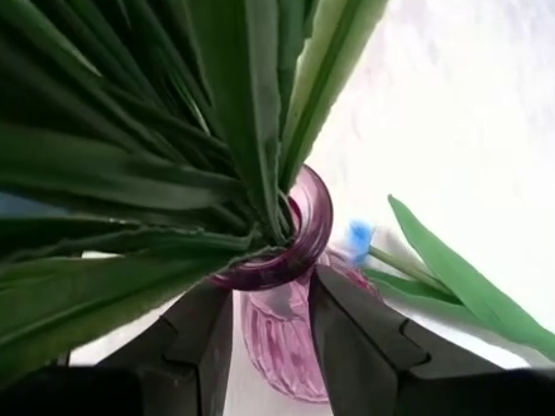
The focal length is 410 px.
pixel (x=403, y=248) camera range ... 9 inches
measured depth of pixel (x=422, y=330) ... 3 inches
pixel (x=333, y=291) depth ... 3 inches
